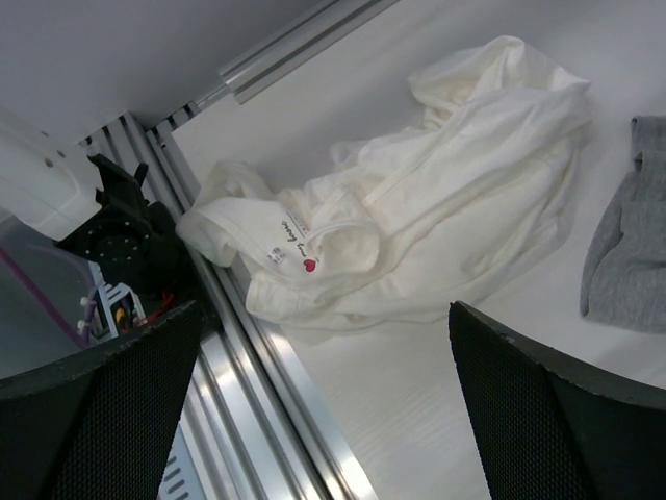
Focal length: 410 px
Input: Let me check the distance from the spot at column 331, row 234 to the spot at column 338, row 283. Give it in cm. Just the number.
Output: 4.5
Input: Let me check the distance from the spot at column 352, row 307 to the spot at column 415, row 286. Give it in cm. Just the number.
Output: 5.9
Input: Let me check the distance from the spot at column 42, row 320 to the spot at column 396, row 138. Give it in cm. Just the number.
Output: 46.8
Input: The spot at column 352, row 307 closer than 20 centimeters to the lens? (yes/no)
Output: no
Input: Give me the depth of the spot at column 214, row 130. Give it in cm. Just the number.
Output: 55.5
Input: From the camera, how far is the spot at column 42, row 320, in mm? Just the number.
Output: 490
